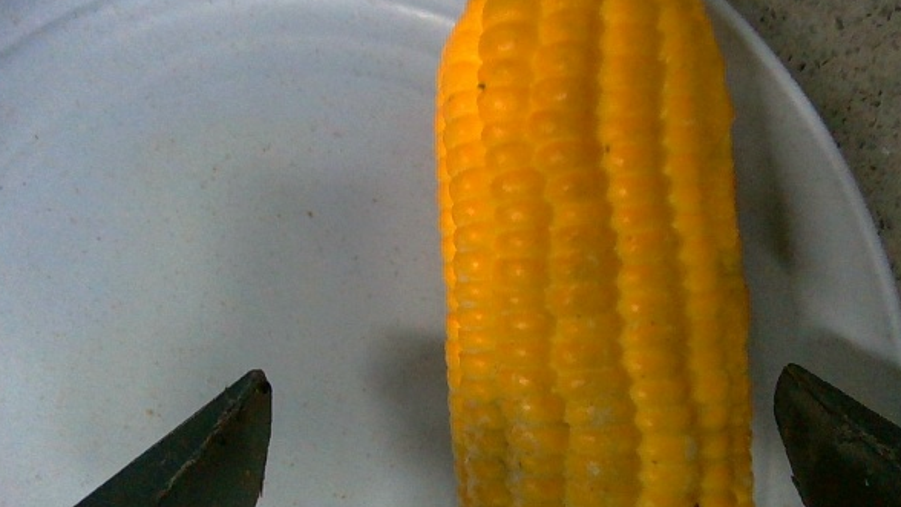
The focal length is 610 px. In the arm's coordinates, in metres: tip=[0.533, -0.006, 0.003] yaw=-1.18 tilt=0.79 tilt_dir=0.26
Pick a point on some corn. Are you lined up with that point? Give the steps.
Corn: at (598, 374)
Spot straight below the gripper: (518, 384)
Gap right in the picture ≈ 0.007 m
Gap up in the picture ≈ 0.001 m
Picture right, in the arm's axes = (cos(yaw), sin(yaw)) = (cos(-1.18), sin(-1.18)) = (0.381, -0.925)
Picture up, in the arm's axes = (-sin(yaw), cos(yaw)) = (0.925, 0.381)
Move = gap right · picture right + gap up · picture up = 0.007 · (0.381, -0.925) + 0.001 · (0.925, 0.381) = (0.004, -0.006) m
New position = tip + move = (0.533, -0.006) + (0.004, -0.006) = (0.537, -0.012) m
Distance to move = √(0.004² + (-0.006)²) = 0.007 m
Lined up (within 0.02 m)? 0.007 < 0.02, so yes
